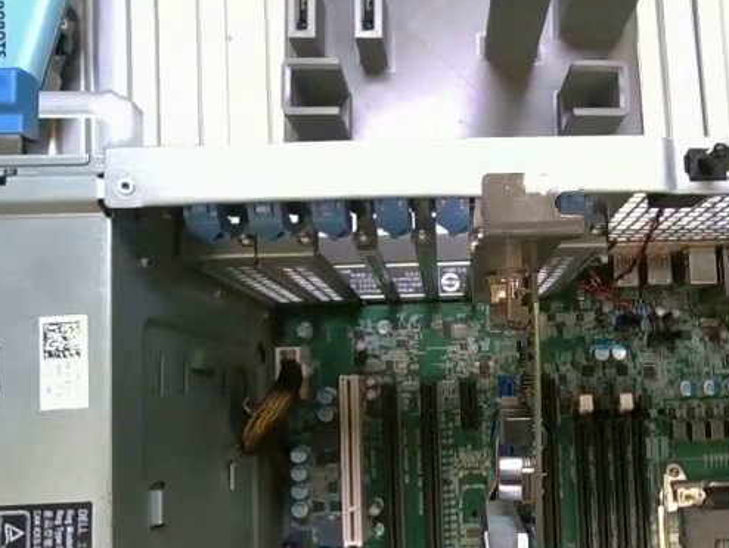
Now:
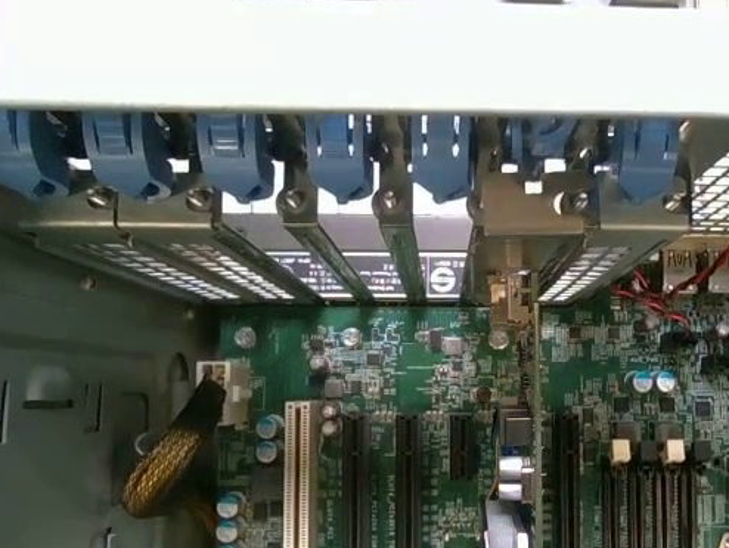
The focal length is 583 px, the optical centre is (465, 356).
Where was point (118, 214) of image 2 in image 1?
[257, 249]
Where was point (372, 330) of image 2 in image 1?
[399, 321]
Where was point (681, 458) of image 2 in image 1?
[630, 407]
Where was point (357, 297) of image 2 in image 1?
[388, 297]
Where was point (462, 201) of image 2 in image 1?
[466, 234]
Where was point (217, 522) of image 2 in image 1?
[291, 466]
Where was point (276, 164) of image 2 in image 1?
[352, 215]
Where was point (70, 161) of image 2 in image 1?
[229, 219]
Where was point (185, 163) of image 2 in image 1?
[296, 216]
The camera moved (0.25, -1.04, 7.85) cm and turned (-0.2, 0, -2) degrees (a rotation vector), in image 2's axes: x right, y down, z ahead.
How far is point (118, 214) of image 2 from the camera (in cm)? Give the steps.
Same point in image 1: (257, 249)
Lens distortion: small
Without the rotation = (257, 249) rotated by (0.2, 0, 2) degrees = (261, 240)
Shift in x = 261 - 118 = 143 px
Pixels from centre = 261 - 465 = -204 px
Depth = (focal length * move right - pixels from centre * move ahead) / shift = (583 * 0.25 - (-204) * 7.85) / 143 = (145.75 - (-1601.4)) / 143 = 1747.15 / 143 = 12.2 cm
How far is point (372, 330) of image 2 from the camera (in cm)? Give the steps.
Same point in image 1: (399, 321)
Lens distortion: small
Without the rotation = (399, 321) rotated by (0.2, 0, 2) degrees = (400, 317)
Shift in x = 400 - 372 = 28 px
Pixels from centre = 400 - 465 = -65 px
Depth = (focal length * move right - pixels from centre * move ahead) / shift = (583 * 0.25 - (-65) * 7.85) / 28 = (145.75 - (-510.25)) / 28 = 656 / 28 = 23.4 cm
